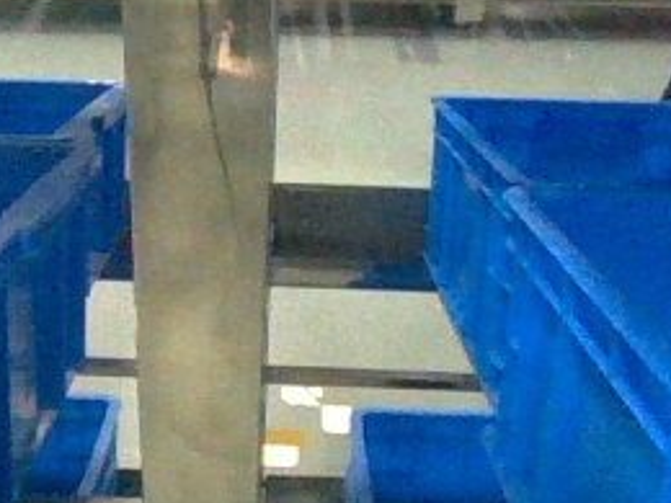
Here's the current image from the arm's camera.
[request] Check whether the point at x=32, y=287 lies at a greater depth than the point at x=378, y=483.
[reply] nope
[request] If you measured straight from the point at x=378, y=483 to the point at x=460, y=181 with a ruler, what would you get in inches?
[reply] It comes to 19.5 inches.
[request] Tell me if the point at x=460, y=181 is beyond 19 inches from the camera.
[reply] yep
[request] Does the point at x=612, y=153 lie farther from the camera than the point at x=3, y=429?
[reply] yep
